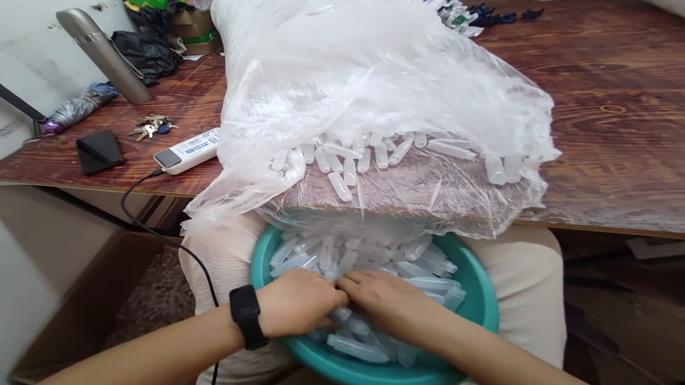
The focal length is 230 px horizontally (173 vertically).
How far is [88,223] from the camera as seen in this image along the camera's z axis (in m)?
0.57

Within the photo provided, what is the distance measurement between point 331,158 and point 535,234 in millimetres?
312

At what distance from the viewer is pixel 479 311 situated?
33.1cm

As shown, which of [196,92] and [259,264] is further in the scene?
[196,92]

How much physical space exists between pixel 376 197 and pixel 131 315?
1.07 metres

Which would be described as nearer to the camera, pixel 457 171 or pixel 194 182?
pixel 194 182

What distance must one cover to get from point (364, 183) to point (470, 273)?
203 millimetres

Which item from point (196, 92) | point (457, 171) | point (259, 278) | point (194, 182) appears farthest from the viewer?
point (196, 92)

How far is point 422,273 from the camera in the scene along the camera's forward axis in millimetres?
384

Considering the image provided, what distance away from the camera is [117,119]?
442 millimetres

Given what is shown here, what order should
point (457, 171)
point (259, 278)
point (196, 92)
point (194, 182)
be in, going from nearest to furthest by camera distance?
point (259, 278), point (194, 182), point (457, 171), point (196, 92)

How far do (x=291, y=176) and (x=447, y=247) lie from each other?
0.875 ft

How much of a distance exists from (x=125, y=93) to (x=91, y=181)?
1.190ft

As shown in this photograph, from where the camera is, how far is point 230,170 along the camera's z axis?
0.839 ft

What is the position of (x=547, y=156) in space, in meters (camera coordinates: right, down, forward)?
(0.261, -0.066, 0.388)

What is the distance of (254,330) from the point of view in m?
0.20

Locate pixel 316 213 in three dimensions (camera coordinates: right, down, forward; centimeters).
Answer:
(-3.8, 4.0, 34.1)

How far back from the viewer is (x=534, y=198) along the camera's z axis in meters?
0.34

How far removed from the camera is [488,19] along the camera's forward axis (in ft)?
2.75

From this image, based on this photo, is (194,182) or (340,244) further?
(340,244)

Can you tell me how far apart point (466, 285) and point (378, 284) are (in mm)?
128

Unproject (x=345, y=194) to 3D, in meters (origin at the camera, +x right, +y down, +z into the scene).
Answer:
(0.002, 0.004, 0.340)

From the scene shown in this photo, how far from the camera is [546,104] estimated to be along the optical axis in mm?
427
